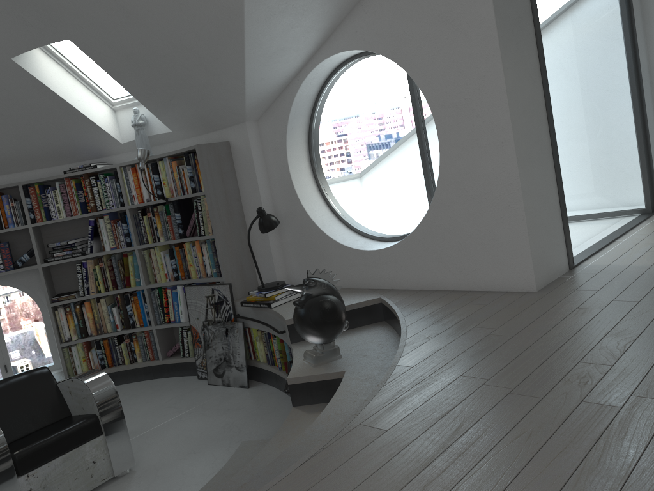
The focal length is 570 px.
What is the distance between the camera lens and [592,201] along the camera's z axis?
25.3m

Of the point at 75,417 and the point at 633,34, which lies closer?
the point at 75,417

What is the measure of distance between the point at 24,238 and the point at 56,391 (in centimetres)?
228

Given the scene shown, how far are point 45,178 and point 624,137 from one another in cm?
2514

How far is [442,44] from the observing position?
3520mm

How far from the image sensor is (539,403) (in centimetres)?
202

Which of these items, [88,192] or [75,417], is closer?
[75,417]

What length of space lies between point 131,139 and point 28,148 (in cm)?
92

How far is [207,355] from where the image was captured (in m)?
4.96

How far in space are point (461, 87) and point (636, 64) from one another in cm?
268

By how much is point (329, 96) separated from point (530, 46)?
102 ft

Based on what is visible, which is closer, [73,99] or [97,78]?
[73,99]

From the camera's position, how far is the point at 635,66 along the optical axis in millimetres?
5179

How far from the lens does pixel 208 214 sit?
482 cm

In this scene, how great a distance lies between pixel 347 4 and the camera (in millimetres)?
3841

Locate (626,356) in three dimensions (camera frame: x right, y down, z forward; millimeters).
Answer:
(1206, 515, 2281)

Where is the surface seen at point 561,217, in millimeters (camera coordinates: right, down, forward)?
(1558, -72, 3759)

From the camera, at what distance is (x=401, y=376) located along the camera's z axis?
8.23 ft

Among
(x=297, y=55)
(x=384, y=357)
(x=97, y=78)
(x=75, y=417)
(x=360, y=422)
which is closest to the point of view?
(x=360, y=422)

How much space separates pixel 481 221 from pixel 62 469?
2904 mm

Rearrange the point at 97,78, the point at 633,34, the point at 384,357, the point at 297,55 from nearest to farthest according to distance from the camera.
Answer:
the point at 384,357 < the point at 297,55 < the point at 633,34 < the point at 97,78

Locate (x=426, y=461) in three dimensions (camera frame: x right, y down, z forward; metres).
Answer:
(0.31, 0.73, 1.78)

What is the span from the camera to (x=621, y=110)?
967 inches
